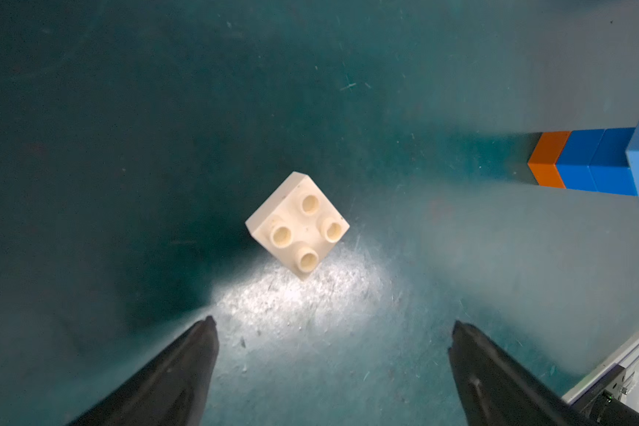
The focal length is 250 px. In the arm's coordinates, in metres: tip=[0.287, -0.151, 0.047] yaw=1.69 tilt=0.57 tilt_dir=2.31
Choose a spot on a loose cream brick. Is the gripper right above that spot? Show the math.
Loose cream brick: pixel (297, 225)
Spot straight below the gripper: (302, 293)
Offset right in the image ≈ -0.009 m
Offset up in the image ≈ 0.039 m
Image right, in the arm's axes = (cos(yaw), sin(yaw)) = (cos(1.69), sin(1.69)) = (-0.119, 0.993)
Image up, in the arm's axes = (-sin(yaw), cos(yaw)) = (-0.993, -0.119)
Move = offset right × image right + offset up × image up = -0.009 × (-0.119, 0.993) + 0.039 × (-0.993, -0.119) = (-0.038, -0.014) m
Goal = tip + move = (0.287, -0.151) + (-0.038, -0.014) = (0.249, -0.165) m
Length of the move = √((-0.038)² + (-0.014)²) = 0.040 m
Lined up (within 0.02 m)? 0.040 ≥ 0.02, so no
